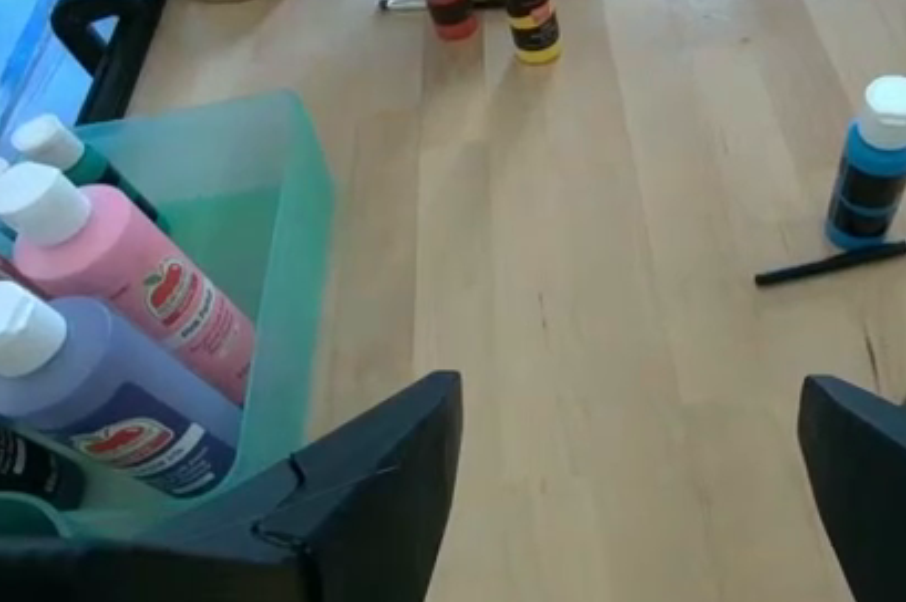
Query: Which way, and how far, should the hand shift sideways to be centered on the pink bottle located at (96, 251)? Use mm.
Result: left by 199
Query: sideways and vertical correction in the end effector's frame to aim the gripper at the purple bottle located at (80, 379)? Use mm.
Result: left by 183, then down by 65
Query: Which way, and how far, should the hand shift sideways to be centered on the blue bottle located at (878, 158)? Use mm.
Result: right by 138
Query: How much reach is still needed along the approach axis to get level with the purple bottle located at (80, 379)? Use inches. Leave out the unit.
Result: 5.1
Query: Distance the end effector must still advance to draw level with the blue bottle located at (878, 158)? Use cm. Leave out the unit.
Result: 24.1
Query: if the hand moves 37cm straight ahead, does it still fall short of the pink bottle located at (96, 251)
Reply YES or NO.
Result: NO.
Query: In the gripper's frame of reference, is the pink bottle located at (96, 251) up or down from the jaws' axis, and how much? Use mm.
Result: down by 32
